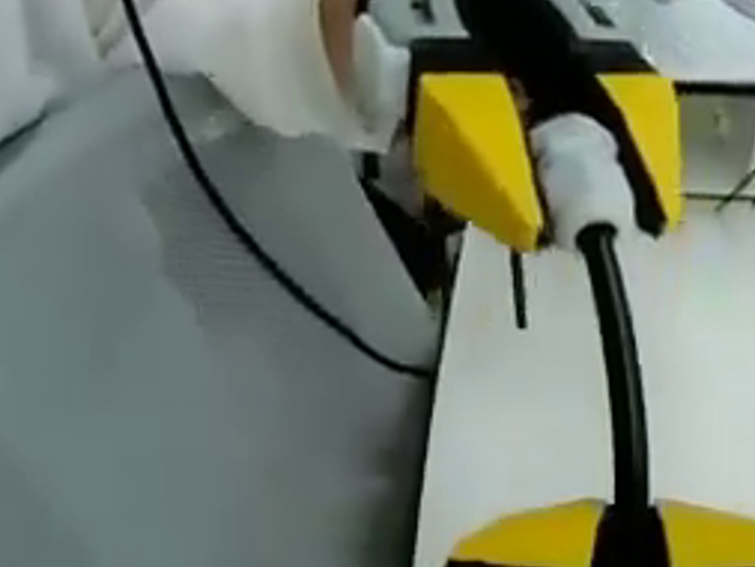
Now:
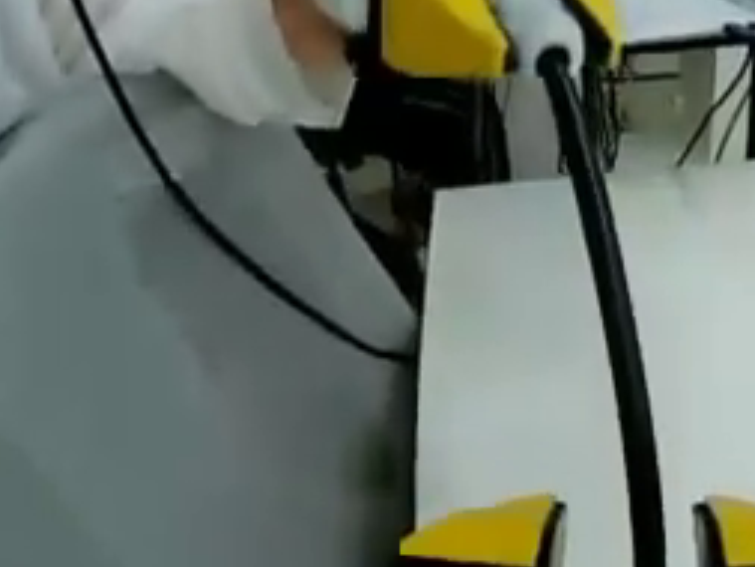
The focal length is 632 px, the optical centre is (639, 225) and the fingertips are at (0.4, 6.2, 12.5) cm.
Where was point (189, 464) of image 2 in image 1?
[196, 475]
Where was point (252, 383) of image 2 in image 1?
[266, 394]
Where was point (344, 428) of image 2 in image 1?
[355, 440]
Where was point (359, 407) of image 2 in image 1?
[372, 420]
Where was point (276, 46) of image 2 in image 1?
[321, 64]
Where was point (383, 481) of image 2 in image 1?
[389, 496]
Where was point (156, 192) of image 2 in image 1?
[187, 186]
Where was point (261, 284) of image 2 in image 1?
[284, 289]
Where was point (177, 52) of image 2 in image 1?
[222, 58]
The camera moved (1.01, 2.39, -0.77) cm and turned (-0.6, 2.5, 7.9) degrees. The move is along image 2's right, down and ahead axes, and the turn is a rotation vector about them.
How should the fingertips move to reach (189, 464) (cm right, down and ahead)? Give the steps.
Same point in image 1: (196, 475)
Lens distortion: too large to triangulate
Depth by eye ≈ 19.0 cm
Right of the camera ≈ -17.8 cm
Down from the camera ≈ 9.5 cm
Offset = (right, down, depth) − fingertips = (-17.8, 9.5, 19.0) − (0.4, 6.2, 12.5) = (-18.2, 3.3, 6.5) cm
Between the fingers? no
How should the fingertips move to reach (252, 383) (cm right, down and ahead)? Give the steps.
Same point in image 1: (266, 394)
Lens distortion: too large to triangulate
Depth by eye ≈ 24.6 cm
Right of the camera ≈ -17.9 cm
Down from the camera ≈ 7.3 cm
Offset = (right, down, depth) − fingertips = (-17.9, 7.3, 24.6) − (0.4, 6.2, 12.5) = (-18.3, 1.1, 12.1) cm
Between the fingers? no
